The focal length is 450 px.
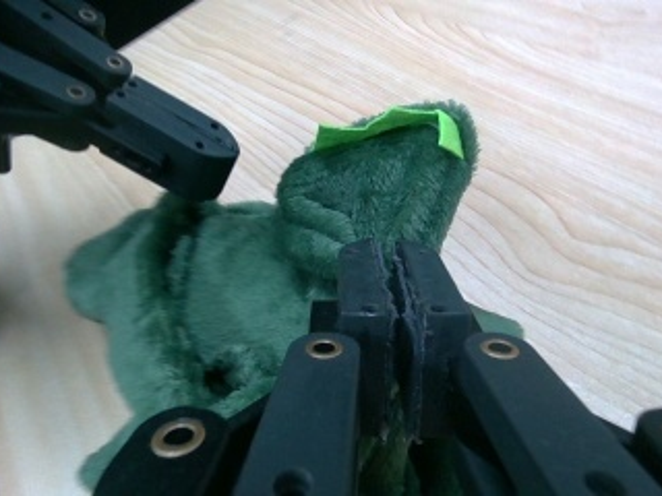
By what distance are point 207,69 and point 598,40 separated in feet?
0.938

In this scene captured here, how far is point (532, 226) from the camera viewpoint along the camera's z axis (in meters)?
0.194

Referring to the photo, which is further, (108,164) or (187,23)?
(187,23)

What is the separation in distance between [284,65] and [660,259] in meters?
0.278

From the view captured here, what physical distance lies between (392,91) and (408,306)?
22.8 centimetres

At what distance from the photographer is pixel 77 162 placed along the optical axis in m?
0.346

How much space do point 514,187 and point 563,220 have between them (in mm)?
29

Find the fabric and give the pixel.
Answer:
(249,280)

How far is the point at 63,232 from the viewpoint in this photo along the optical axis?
296mm

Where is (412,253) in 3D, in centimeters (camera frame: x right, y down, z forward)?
(1.8, 0.1, 9.8)

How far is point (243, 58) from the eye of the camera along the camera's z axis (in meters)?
0.369

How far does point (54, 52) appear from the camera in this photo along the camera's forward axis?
0.140m

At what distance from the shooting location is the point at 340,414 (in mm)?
55

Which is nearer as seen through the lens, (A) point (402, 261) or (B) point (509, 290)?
(A) point (402, 261)

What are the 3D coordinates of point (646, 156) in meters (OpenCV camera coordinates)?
(0.143, -0.042, 0.198)

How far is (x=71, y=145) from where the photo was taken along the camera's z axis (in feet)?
0.454

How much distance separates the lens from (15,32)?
139 mm

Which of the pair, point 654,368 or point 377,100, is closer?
point 654,368
